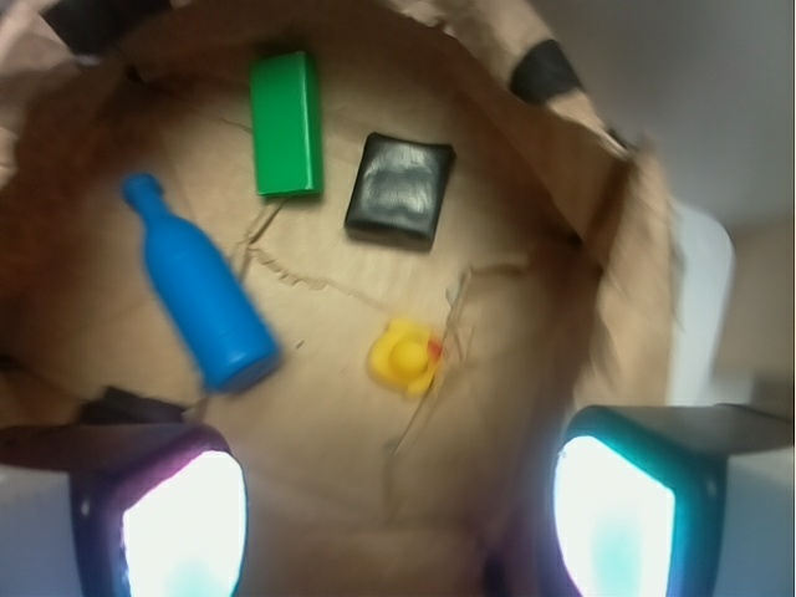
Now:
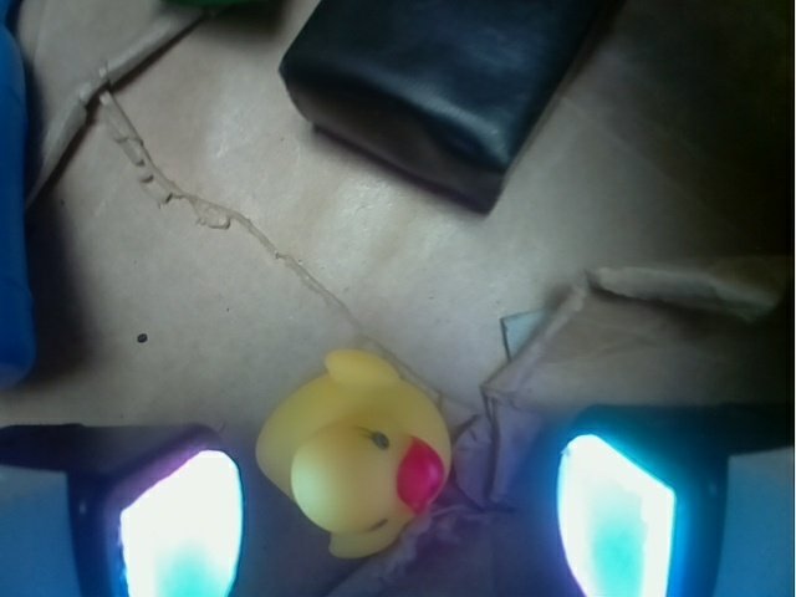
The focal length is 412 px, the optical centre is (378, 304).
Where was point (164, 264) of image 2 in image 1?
[301, 310]
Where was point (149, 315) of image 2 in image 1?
[301, 333]
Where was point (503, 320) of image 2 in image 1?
[446, 292]
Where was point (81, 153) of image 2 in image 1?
[246, 272]
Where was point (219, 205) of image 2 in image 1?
[318, 279]
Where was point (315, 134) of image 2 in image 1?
[350, 239]
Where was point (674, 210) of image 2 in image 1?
[499, 230]
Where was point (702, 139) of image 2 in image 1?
[502, 199]
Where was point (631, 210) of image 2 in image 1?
[482, 236]
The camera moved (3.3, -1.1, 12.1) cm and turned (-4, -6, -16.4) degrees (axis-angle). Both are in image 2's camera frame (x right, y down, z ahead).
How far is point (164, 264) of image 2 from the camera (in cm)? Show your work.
Match in image 1: (301, 310)
Lens distortion: small
With the camera's turn undone = (301, 310) rotated by (4, 6, 16.4) degrees = (350, 266)
Parallax in x = 350 - 164 = 186 px
Pixels from centre = 350 - 378 = -28 px
Depth = (focal length * move right - pixels from centre * move ahead) / parallax = (412 * 3.3 - (-28) * 12.1) / 186 = (1359.6 - (-338.8)) / 186 = 1698.4 / 186 = 9.1 cm
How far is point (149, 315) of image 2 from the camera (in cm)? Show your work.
Match in image 1: (301, 333)
Lens distortion: small
With the camera's turn undone = (301, 333) rotated by (4, 6, 16.4) degrees = (344, 288)
Parallax in x = 344 - 149 = 195 px
Pixels from centre = 344 - 378 = -34 px
Depth = (focal length * move right - pixels from centre * move ahead) / parallax = (412 * 3.3 - (-34) * 12.1) / 195 = (1359.6 - (-411.4)) / 195 = 1771 / 195 = 9.1 cm
